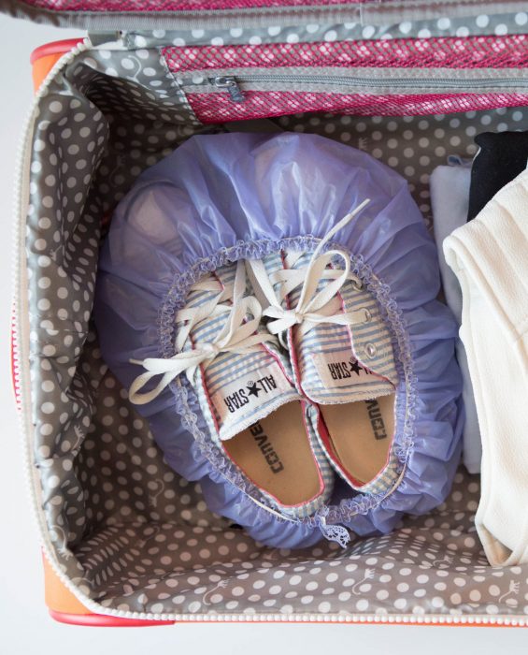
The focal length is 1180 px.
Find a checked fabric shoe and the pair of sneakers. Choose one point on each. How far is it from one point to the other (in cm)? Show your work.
Checked fabric shoe: at (336, 356), depth ≈ 95.7 cm
Pair of sneakers: at (290, 375), depth ≈ 96.8 cm
Offset across the image ≈ 4.1 cm
Depth offset = 96.8 − 95.7 = 1.1 cm
Straight-line distance = √(offset across the image² + depth offset²) = √(4.1² + 1.1²) = 4.2 cm
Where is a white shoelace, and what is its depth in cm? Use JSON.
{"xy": [206, 350], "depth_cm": 95.0}
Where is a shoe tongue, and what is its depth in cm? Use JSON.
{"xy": [239, 377], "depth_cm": 96.3}
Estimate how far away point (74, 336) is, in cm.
90.3
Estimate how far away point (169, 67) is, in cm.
87.1
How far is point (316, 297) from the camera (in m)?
0.94
